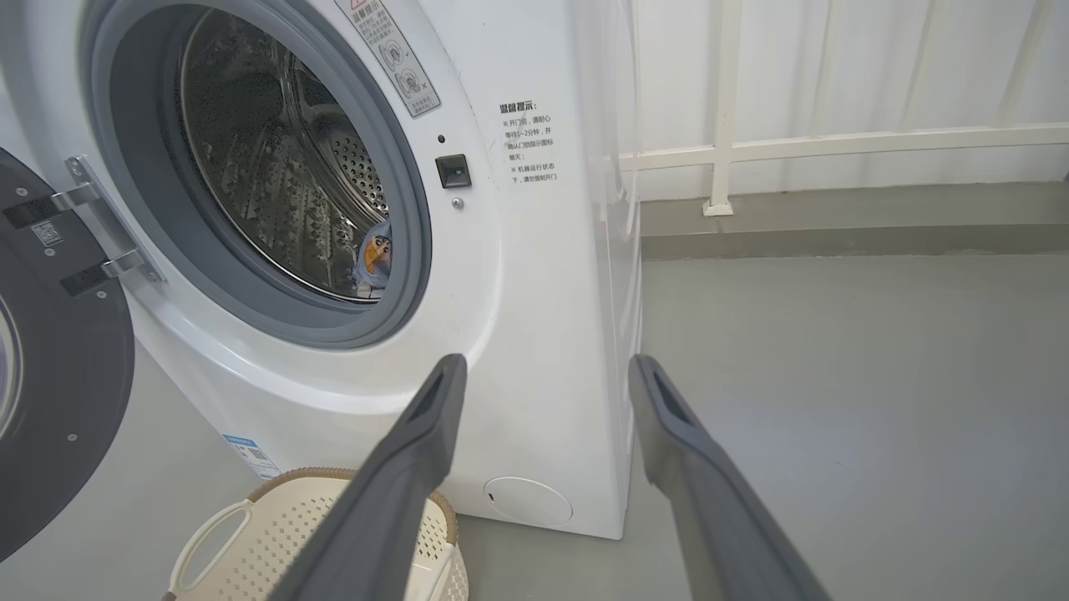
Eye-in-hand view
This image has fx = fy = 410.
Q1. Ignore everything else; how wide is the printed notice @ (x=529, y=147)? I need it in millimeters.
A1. 30

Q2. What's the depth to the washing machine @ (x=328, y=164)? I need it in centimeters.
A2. 64.7

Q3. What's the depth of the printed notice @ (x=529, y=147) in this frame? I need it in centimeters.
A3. 23.7

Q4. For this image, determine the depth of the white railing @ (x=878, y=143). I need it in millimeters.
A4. 847

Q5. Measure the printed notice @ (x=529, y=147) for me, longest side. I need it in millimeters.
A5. 47

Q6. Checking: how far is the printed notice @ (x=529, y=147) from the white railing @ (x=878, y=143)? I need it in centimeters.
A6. 99.0

